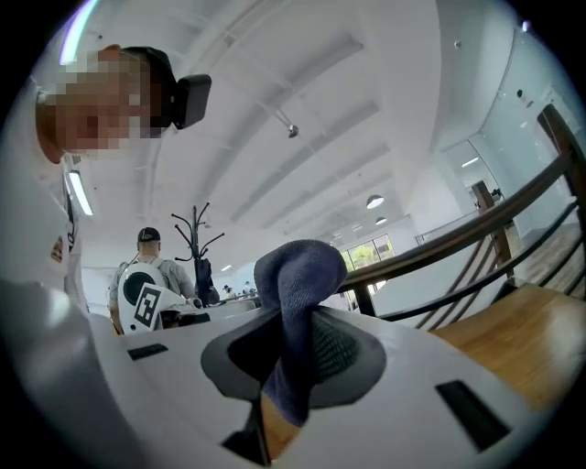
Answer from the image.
point (333, 333) camera distance (metres)	0.07
cloth pixel	(297, 275)
measured depth of point (231, 182) (metres)	3.56
